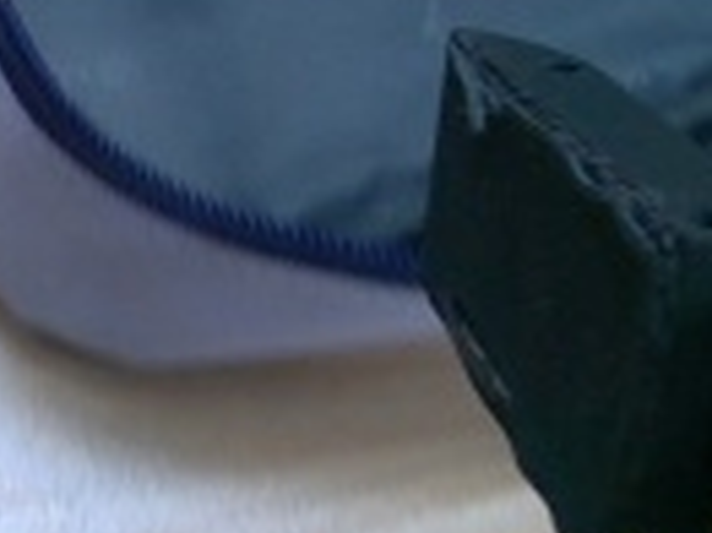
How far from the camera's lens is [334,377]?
177mm

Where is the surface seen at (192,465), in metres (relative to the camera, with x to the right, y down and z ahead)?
(-0.023, 0.027, 0.164)

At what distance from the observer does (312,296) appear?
0.480 feet

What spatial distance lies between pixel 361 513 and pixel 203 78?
2.62 inches

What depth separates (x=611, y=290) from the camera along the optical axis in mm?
87

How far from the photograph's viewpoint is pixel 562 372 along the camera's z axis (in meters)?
0.094

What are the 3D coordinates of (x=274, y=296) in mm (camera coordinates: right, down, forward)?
(-10, 4, 146)

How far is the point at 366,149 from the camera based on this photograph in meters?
0.184

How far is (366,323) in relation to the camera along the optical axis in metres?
0.154

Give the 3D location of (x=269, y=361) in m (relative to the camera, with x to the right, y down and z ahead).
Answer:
(-0.013, 0.014, 0.175)

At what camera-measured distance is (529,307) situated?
0.320ft

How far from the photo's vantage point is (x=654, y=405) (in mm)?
86

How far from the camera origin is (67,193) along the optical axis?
0.136 m
